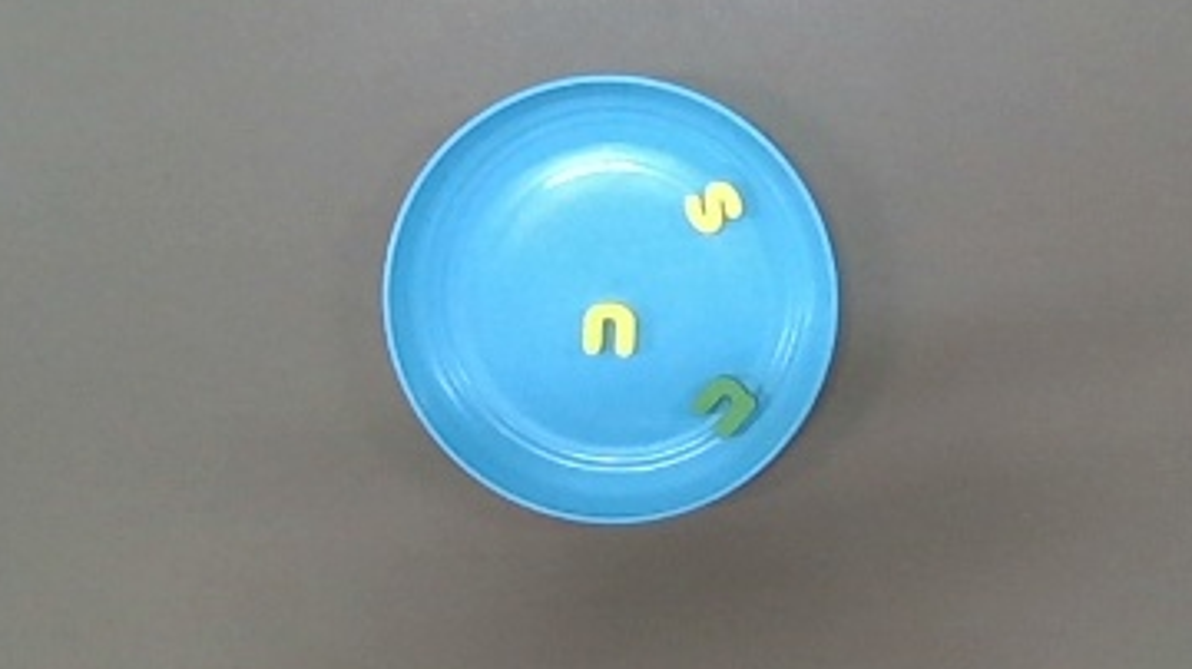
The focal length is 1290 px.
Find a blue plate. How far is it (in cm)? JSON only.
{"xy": [610, 263], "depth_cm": 57.7}
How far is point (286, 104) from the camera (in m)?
0.573
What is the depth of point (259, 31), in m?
0.569
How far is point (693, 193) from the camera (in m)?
0.573
